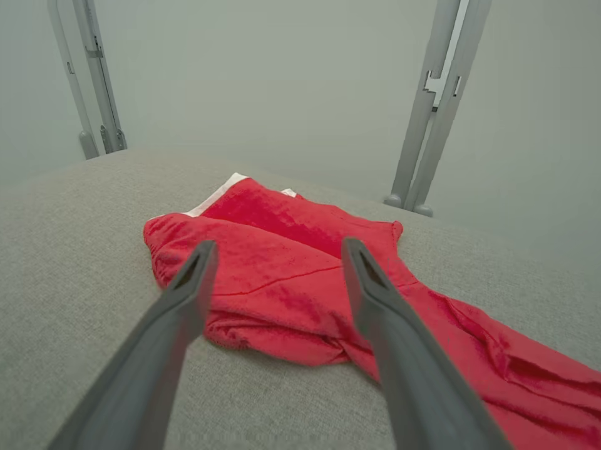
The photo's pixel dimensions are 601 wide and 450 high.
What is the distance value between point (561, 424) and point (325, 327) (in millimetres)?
142

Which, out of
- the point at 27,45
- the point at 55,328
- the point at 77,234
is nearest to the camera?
the point at 55,328

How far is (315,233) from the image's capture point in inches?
11.67

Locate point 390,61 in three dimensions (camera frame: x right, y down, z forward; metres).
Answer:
(0.178, -0.325, 0.630)

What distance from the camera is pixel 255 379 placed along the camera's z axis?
0.205 metres

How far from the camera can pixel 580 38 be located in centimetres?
49.1

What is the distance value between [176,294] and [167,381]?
2.3 cm

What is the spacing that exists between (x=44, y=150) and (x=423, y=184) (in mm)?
1112

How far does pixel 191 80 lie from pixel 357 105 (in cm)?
49.3

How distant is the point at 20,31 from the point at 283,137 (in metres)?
0.794

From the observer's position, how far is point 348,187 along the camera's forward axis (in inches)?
31.22

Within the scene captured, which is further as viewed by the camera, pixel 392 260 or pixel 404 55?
pixel 404 55

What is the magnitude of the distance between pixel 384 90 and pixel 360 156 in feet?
0.495

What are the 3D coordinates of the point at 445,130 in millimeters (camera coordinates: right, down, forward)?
(283, -185, 635)

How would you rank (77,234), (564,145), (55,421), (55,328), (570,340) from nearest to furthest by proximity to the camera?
(55,421)
(55,328)
(570,340)
(77,234)
(564,145)

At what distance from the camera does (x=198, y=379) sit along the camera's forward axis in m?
0.202

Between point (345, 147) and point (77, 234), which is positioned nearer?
point (77, 234)

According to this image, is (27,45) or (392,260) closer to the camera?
(392,260)

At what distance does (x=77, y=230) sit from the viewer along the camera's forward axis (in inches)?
12.78

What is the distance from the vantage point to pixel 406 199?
2.433 feet

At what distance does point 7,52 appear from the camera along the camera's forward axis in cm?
73.1

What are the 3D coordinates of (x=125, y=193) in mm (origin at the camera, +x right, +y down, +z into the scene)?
(-239, -43, 400)

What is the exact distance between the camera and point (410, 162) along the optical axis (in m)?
0.700
